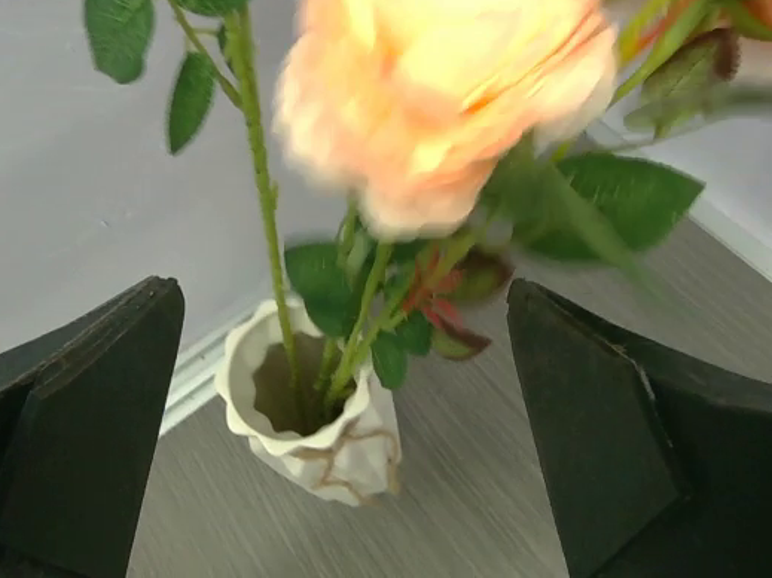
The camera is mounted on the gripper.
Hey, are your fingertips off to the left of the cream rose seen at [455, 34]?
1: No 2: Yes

2: Yes

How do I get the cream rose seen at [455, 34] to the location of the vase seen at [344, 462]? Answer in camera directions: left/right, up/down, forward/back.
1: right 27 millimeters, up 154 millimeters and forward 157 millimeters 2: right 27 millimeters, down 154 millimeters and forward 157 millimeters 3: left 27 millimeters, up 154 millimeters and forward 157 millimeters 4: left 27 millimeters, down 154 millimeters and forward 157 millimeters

4: left 27 millimeters, down 154 millimeters and forward 157 millimeters

